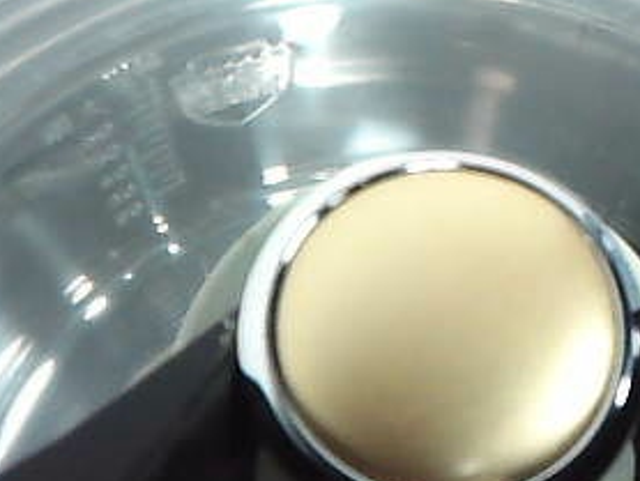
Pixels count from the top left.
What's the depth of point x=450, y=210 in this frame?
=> 11.3 centimeters.
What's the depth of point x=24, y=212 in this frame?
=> 21.7 centimeters.
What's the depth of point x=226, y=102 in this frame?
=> 22.7 centimeters.
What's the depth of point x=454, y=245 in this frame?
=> 11.2 centimeters.
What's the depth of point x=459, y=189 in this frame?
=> 11.4 centimeters.
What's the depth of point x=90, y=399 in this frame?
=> 23.4 centimeters.
